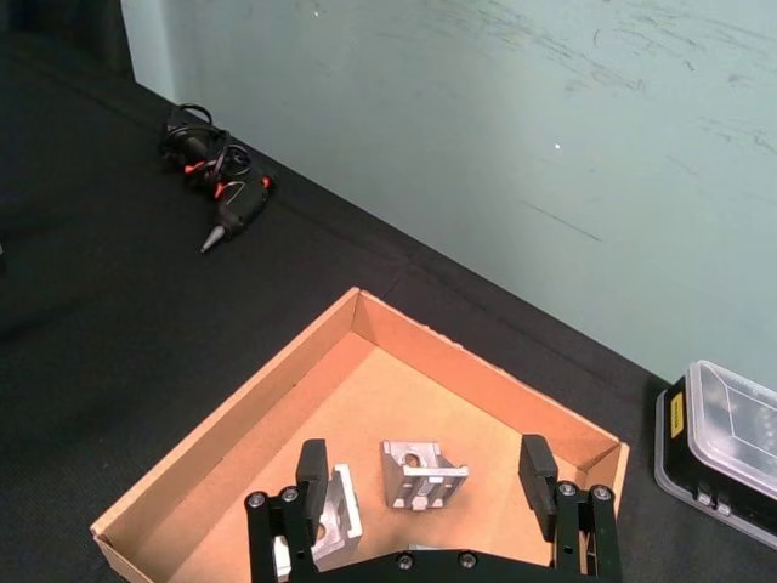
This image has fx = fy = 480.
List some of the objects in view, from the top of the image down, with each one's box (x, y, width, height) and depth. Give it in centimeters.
1. brown cardboard box: [91, 289, 537, 294]; 32.8 cm
2. silver metal bracket: [380, 441, 89, 70]; 23.6 cm
3. silver metal bracket: [273, 464, 90, 118]; 22.2 cm

